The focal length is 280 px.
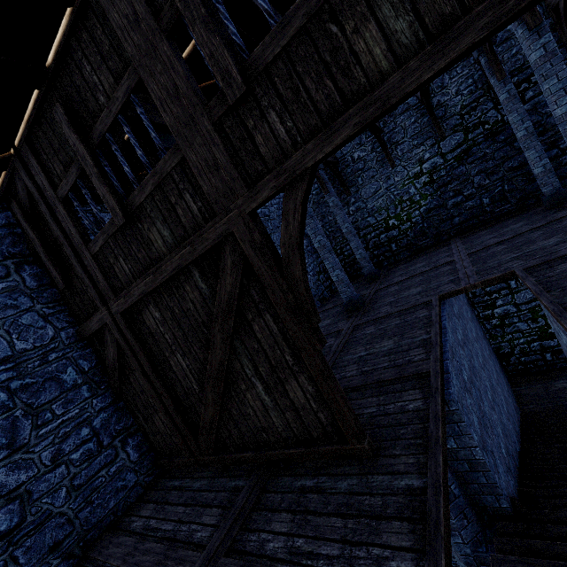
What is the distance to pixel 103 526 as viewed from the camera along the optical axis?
4.54m

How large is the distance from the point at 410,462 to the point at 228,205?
10.6 ft

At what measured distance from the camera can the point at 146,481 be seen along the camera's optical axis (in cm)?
522

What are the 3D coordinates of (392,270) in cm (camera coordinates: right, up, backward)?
(465, 55, -1205)

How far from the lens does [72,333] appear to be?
5.22 metres

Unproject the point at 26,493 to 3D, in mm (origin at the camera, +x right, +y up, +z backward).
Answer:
(-3677, -3006, -4051)

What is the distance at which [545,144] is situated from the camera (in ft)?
32.5

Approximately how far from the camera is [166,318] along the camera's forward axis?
4.06 metres

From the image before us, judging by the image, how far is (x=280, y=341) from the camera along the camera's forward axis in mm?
3238

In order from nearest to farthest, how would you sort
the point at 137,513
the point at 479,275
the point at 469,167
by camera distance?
1. the point at 137,513
2. the point at 479,275
3. the point at 469,167

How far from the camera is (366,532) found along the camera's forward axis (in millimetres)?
2469

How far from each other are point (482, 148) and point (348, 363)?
10684 millimetres

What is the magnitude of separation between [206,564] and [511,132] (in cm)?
1442

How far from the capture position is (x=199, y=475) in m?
4.66

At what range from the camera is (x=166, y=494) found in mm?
4613

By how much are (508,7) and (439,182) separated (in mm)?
11927

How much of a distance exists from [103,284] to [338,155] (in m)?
12.2

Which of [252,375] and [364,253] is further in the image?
[364,253]

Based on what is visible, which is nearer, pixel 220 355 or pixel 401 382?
pixel 220 355

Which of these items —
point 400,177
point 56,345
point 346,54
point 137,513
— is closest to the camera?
point 346,54

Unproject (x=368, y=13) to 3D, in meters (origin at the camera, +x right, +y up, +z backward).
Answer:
(0.59, 1.87, -1.97)

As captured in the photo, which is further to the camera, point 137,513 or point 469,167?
point 469,167

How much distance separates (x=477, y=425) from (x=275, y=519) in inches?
124
